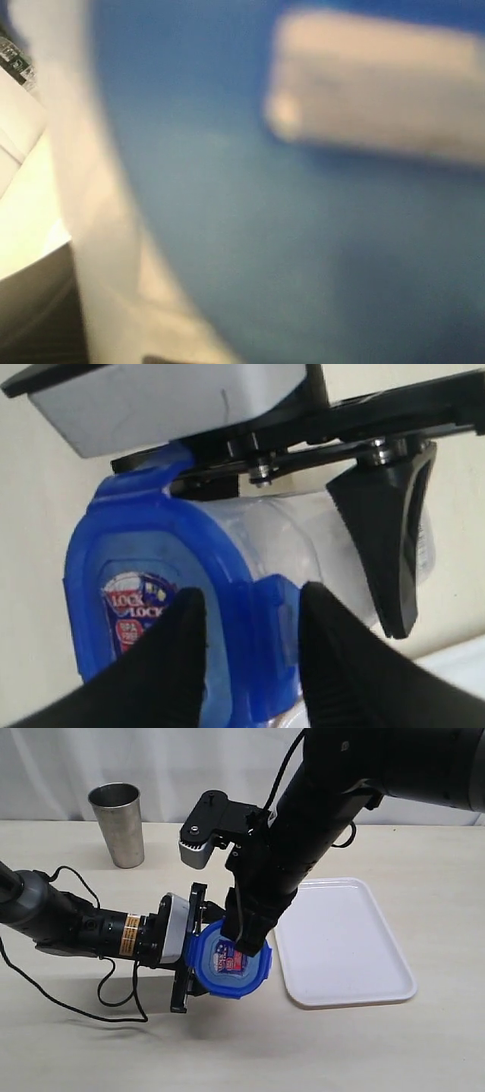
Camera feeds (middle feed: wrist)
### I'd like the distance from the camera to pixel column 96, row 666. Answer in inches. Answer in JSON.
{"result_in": 5.4}

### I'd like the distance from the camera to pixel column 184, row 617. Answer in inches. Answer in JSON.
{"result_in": 3.9}

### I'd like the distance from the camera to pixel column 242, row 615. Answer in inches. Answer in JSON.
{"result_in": 4.7}

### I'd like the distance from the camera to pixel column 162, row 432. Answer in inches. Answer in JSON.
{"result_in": 4.4}

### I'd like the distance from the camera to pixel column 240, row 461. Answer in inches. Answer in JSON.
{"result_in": 5.8}

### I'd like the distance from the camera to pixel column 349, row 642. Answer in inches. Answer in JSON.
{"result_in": 3.5}

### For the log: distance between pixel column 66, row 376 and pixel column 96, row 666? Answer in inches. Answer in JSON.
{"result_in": 3.1}

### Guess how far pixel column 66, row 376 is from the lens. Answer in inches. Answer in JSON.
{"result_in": 4.2}

